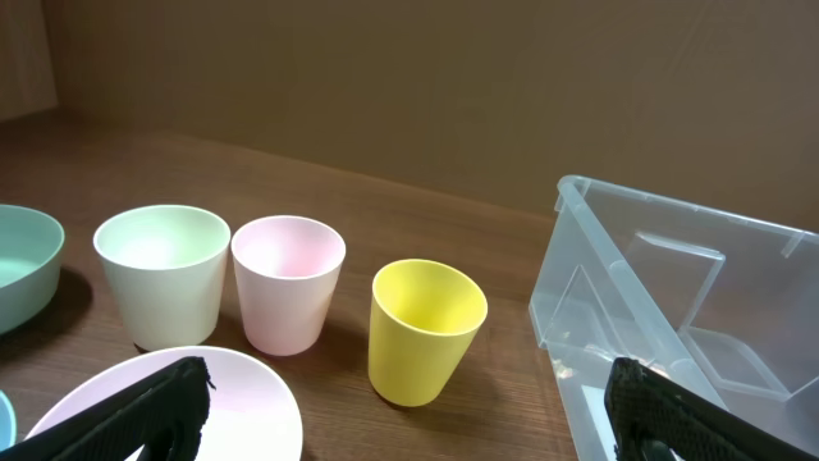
To drag the pink bowl at pixel [251, 430] away from the centre of the photo, which way should it be pulled, left or right? Left
Suppose someone at the camera is told the yellow cup at pixel [428, 313] is rightward of the pink cup at pixel [288, 249]. Were they told the truth? Yes
Seen by the camera, which item is not farther right, the pink cup at pixel [288, 249] or the yellow cup at pixel [428, 313]? The pink cup
